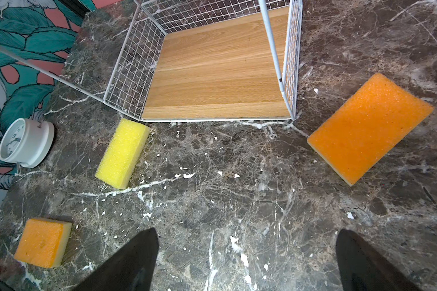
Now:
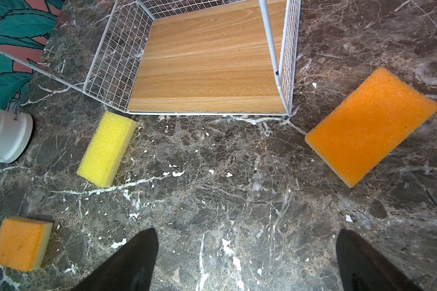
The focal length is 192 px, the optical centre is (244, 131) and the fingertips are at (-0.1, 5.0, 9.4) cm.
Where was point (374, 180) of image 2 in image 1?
[374, 179]
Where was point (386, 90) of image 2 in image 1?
[383, 94]
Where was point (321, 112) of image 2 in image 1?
[323, 116]
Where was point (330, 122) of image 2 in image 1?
[331, 125]
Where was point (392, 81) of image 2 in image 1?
[388, 86]
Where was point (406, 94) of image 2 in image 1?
[401, 97]
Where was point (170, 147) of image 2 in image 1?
[181, 151]
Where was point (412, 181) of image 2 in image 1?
[410, 179]
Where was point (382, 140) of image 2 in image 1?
[380, 141]
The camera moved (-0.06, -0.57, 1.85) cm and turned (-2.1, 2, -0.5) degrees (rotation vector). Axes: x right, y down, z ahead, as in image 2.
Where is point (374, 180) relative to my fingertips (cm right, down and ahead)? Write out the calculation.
Same point in image 1: (374, 179)
Lens distortion: small
Without the rotation = (374, 179) rotated by (2.1, -2, 0.5) degrees = (363, 172)
Shift in x = 363 - 374 = -11 px
Pixels from centre = 363 - 244 = 119 px
Depth = (focal length * move right - pixels from centre * move ahead) / shift = (192 * (-0.06) - 119 * 1.85) / (-11) = (-11.52 - 220.15) / (-11) = -231.67 / (-11) = 21.1 cm
Right of the camera ≈ 14.3 cm
Down from the camera ≈ 5.1 cm
From the fingertips = (right, down, depth) - fingertips = (14.3, 5.1, 21.1) - (-0.1, 5.0, 9.4) = (14.4, 0.1, 11.7) cm
Is that point where the fingertips would close? no
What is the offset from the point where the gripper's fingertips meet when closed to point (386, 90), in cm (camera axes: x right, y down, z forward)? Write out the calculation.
Same point in image 1: (383, 94)
Lens distortion: small
Without the rotation = (383, 94) rotated by (2.1, -2, 0.5) degrees = (374, 89)
Shift in x = 374 - 386 = -12 px
Pixels from centre = 374 - 244 = 130 px
Depth = (focal length * move right - pixels from centre * move ahead) / shift = (192 * (-0.06) - 130 * 1.85) / (-12) = (-11.52 - 240.5) / (-12) = -252.02 / (-12) = 21.0 cm
Right of the camera ≈ 15.5 cm
Down from the camera ≈ -4.2 cm
From the fingertips = (right, down, depth) - fingertips = (15.5, -4.2, 21.0) - (-0.1, 5.0, 9.4) = (15.6, -9.2, 11.6) cm
Is that point where the fingertips would close? no
